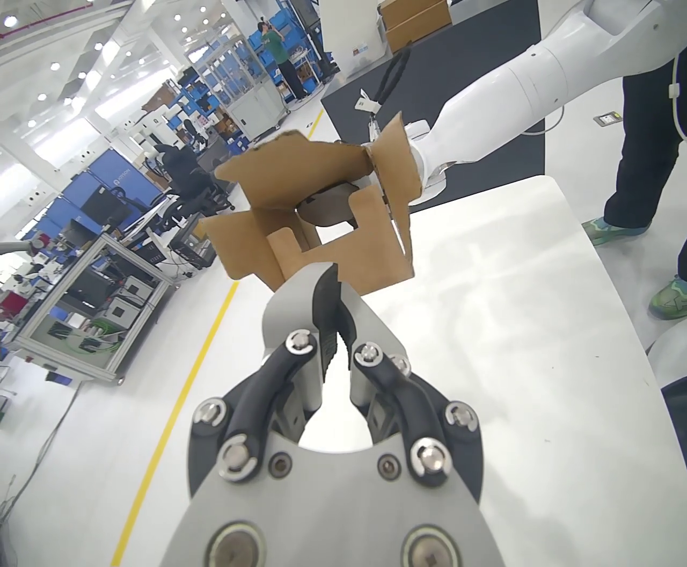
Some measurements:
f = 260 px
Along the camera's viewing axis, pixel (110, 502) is 153.3 centimetres out.
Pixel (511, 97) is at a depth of 28.1 centimetres.
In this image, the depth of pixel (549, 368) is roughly 33.2 centimetres.
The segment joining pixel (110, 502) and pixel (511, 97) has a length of 268.4 centimetres.
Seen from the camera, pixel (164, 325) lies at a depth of 257.4 centimetres.
